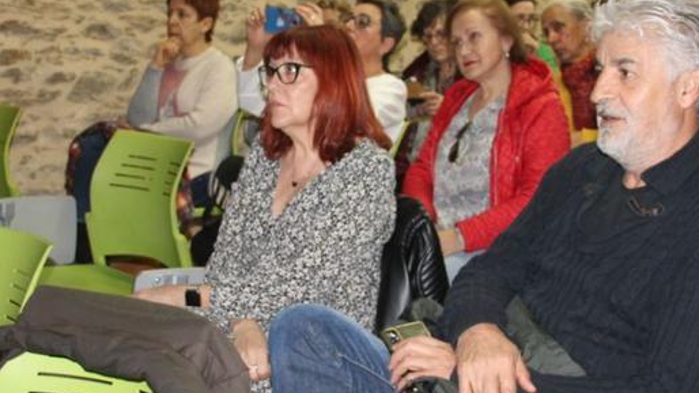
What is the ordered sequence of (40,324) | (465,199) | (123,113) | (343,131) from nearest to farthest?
(40,324) < (343,131) < (465,199) < (123,113)

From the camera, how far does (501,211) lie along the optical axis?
3.54 meters

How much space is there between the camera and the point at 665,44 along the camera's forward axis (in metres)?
2.08

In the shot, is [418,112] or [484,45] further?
[418,112]

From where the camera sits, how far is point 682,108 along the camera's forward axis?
6.84 ft

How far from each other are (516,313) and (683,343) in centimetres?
39

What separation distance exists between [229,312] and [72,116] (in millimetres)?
3814

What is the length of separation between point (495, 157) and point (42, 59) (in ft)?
10.5

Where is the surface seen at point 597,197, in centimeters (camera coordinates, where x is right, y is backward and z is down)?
(45, -218, 0)

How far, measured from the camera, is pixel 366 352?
6.80 feet

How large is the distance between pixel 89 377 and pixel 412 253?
94 centimetres

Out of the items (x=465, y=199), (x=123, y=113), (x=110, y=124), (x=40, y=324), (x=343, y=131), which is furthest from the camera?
(x=123, y=113)

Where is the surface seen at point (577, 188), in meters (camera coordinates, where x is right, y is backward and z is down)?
(0.42, -2.24, -0.02)

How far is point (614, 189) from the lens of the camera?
216 centimetres

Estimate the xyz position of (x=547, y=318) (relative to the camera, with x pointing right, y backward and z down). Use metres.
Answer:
(0.35, -2.14, 0.22)

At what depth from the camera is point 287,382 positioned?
201 centimetres

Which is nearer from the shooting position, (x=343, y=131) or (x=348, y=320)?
(x=348, y=320)

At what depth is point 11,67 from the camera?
6008 millimetres

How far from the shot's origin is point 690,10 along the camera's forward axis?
2094mm

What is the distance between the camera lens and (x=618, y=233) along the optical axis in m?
2.06

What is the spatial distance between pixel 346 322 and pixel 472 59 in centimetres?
186

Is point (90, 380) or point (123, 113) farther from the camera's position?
point (123, 113)

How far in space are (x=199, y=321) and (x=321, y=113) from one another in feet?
3.38
